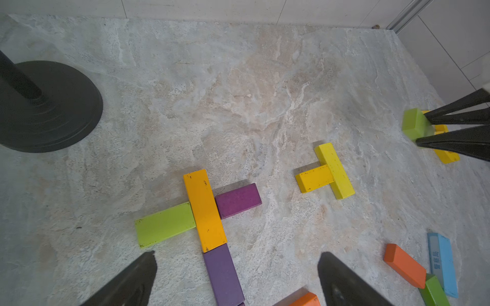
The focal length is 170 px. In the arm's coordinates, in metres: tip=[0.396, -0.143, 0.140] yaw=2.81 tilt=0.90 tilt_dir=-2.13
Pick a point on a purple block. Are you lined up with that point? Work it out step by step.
Purple block: at (238, 200)
Spot straight below the gripper: (211, 248)
Offset right in the picture ~ 0.031 m
Offset up in the picture ~ 0.051 m
Picture right, in the arm's axes = (cos(yaw), sin(yaw)) = (cos(2.81), sin(2.81)) = (-0.946, 0.326)
Picture up, in the arm's axes = (-sin(yaw), cos(yaw)) = (-0.326, -0.946)
Move = offset right * picture right + offset up * picture up = 0.031 * (-0.946, 0.326) + 0.051 * (-0.326, -0.946) = (-0.046, -0.038) m
Goal = tip + move = (0.396, -0.143) + (-0.046, -0.038) = (0.350, -0.181) m
Distance to move = sqrt((-0.046)**2 + (-0.038)**2) = 0.060 m
Lined up (within 0.02 m)? 0.060 >= 0.02, so no
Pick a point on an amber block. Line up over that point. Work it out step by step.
Amber block: at (203, 209)
Spot straight below the gripper: (211, 248)
Offset right in the picture ~ -0.012 m
Offset up in the picture ~ 0.039 m
Picture right, in the arm's axes = (cos(yaw), sin(yaw)) = (cos(2.81), sin(2.81)) = (-0.946, 0.326)
Picture up, in the arm's axes = (-sin(yaw), cos(yaw)) = (-0.326, -0.946)
Move = offset right * picture right + offset up * picture up = -0.012 * (-0.946, 0.326) + 0.039 * (-0.326, -0.946) = (-0.001, -0.041) m
Goal = tip + move = (0.396, -0.143) + (-0.001, -0.041) = (0.395, -0.184) m
Distance to move = sqrt((-0.001)**2 + (-0.041)**2) = 0.041 m
Lined up already (within 0.02 m)? 0.041 >= 0.02, so no
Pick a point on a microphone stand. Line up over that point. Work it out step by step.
Microphone stand: at (51, 106)
Spot straight below the gripper: (211, 248)
Offset right in the picture ~ -0.194 m
Offset up in the picture ~ 0.144 m
Picture right, in the arm's axes = (cos(yaw), sin(yaw)) = (cos(2.81), sin(2.81)) = (-0.946, 0.326)
Picture up, in the arm's axes = (-sin(yaw), cos(yaw)) = (-0.326, -0.946)
Move = offset right * picture right + offset up * picture up = -0.194 * (-0.946, 0.326) + 0.144 * (-0.326, -0.946) = (0.137, -0.199) m
Goal = tip + move = (0.396, -0.143) + (0.137, -0.199) = (0.533, -0.342) m
Distance to move = sqrt(0.137**2 + (-0.199)**2) = 0.242 m
Lined up already (within 0.02 m)? 0.242 >= 0.02, so no
